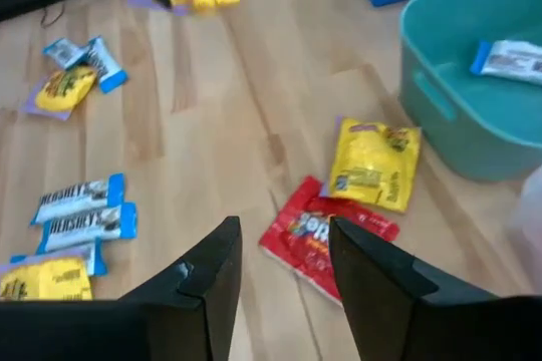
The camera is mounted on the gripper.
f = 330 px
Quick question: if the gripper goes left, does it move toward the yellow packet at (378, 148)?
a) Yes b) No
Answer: b
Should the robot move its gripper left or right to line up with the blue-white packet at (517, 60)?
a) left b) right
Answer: b
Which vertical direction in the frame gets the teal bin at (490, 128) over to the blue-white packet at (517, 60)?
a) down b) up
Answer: b
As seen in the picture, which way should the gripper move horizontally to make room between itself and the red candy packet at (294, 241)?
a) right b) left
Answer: b
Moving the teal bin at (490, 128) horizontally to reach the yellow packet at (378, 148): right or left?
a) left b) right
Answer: a
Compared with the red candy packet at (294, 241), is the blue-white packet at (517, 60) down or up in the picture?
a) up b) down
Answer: a
